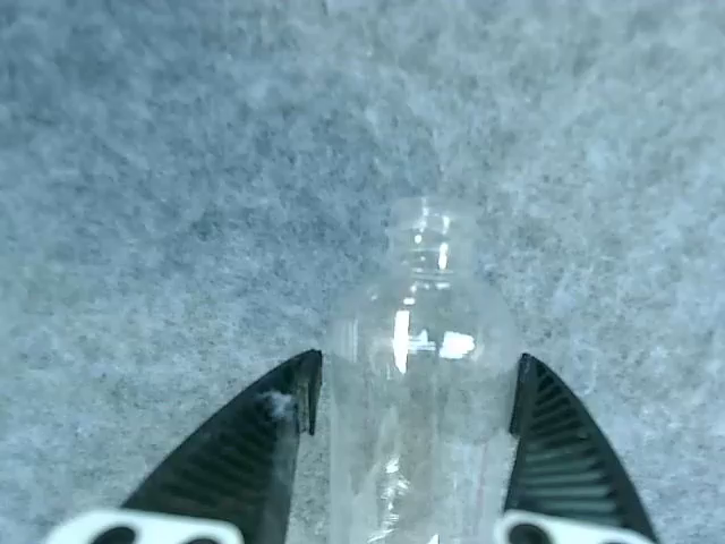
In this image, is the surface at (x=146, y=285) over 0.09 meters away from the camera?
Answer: Yes
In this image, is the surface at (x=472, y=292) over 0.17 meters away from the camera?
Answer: No
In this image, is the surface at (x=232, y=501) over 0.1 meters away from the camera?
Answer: No
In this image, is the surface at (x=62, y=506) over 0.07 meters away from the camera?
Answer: Yes
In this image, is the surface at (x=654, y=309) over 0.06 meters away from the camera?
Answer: Yes
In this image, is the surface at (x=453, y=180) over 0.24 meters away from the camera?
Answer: No
